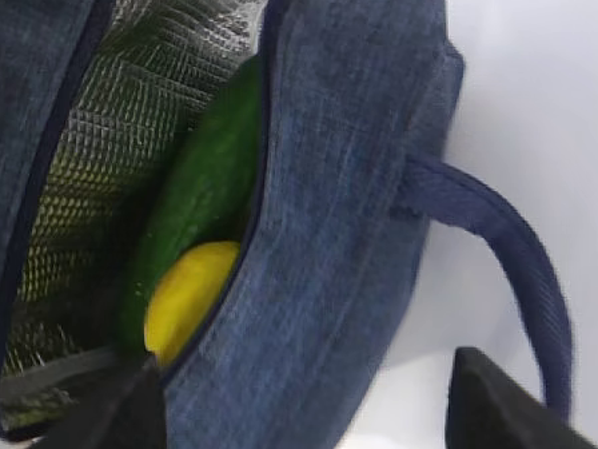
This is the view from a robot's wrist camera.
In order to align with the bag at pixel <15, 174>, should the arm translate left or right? left
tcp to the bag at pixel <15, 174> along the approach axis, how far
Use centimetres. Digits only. 11.9
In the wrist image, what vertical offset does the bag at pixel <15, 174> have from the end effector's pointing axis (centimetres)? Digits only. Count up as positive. 0.6
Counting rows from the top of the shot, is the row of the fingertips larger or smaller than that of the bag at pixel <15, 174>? larger
